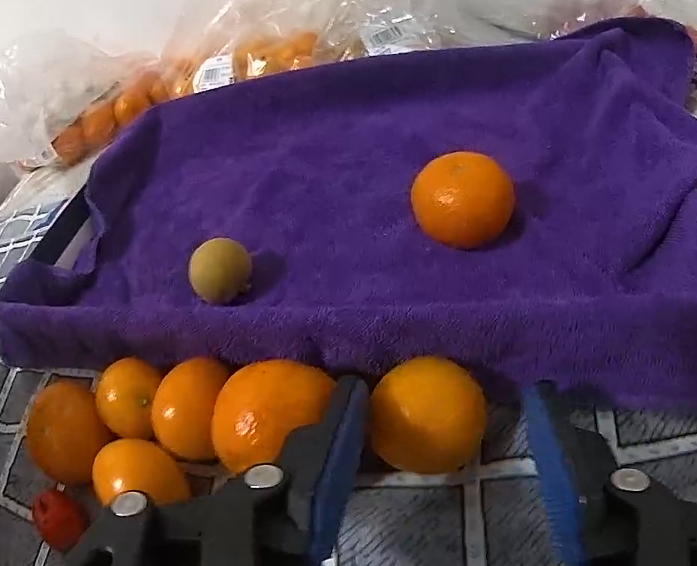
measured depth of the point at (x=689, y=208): 124 mm
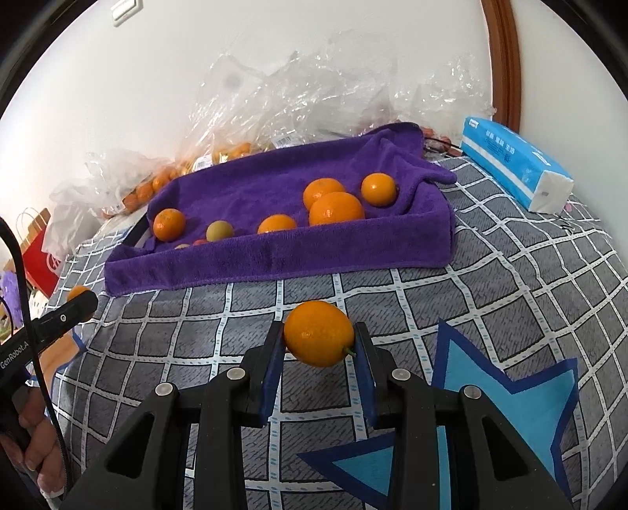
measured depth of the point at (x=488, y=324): 119 mm
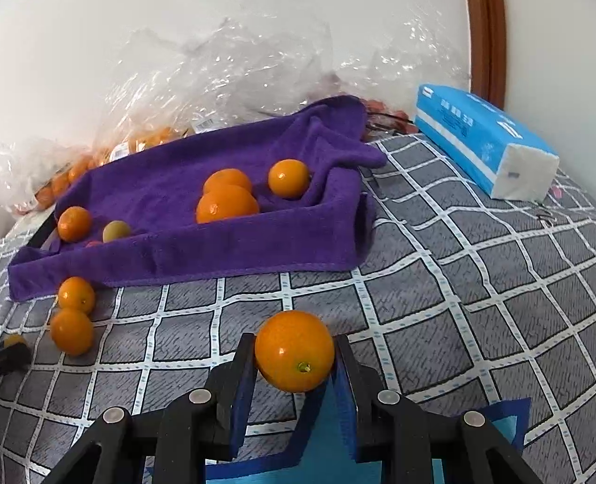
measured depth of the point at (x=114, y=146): 393 mm
